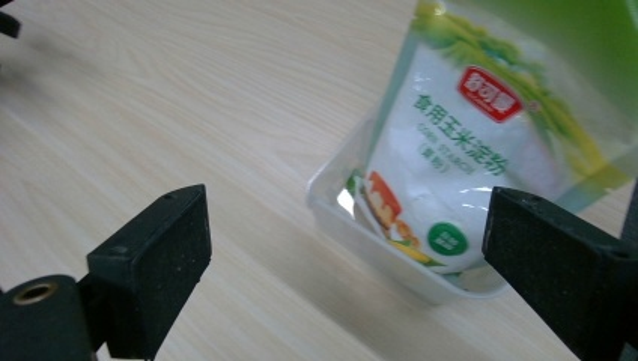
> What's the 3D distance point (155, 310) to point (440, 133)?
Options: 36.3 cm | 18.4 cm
18.4 cm
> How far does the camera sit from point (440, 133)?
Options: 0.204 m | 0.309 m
0.204 m
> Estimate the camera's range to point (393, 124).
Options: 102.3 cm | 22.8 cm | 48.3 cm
22.8 cm
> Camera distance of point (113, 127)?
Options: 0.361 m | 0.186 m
0.361 m
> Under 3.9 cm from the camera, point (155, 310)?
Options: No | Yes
No
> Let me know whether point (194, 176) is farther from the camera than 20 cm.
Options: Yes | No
Yes
